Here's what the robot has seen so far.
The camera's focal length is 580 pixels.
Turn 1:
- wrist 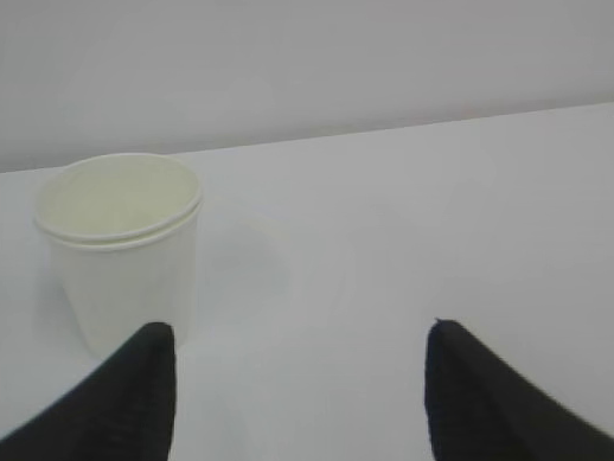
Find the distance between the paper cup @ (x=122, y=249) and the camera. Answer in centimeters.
Roughly 24.0 centimetres from the viewpoint.
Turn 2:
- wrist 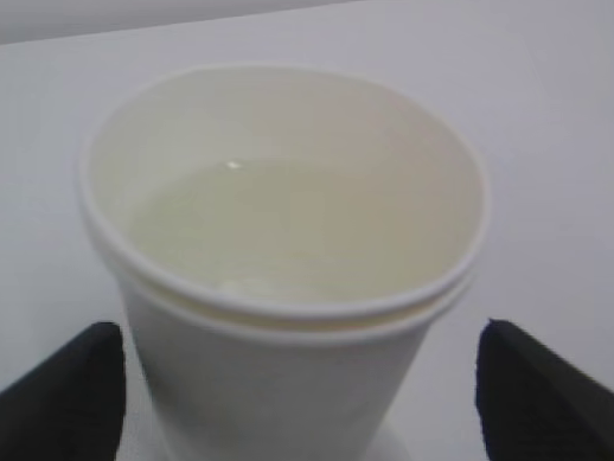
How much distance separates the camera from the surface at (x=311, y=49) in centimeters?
Somewhere near 34.4 centimetres.
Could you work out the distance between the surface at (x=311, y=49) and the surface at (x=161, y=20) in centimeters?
10.6 centimetres or so.
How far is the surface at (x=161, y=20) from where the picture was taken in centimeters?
Estimated at 37.5 centimetres.
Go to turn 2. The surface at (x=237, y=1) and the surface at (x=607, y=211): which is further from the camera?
The surface at (x=237, y=1).
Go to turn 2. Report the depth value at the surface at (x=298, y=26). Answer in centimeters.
36.9 centimetres.
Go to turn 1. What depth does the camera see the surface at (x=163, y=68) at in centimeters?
Roughly 44.9 centimetres from the viewpoint.
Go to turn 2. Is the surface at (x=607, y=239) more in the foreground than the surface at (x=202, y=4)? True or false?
true
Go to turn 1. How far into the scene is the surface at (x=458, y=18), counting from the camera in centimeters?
The surface at (x=458, y=18) sits about 50.6 centimetres away.
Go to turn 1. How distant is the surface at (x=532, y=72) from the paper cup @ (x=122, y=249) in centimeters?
My estimate is 47.0 centimetres.
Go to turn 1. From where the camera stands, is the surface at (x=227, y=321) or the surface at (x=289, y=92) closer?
The surface at (x=227, y=321) is nearer.
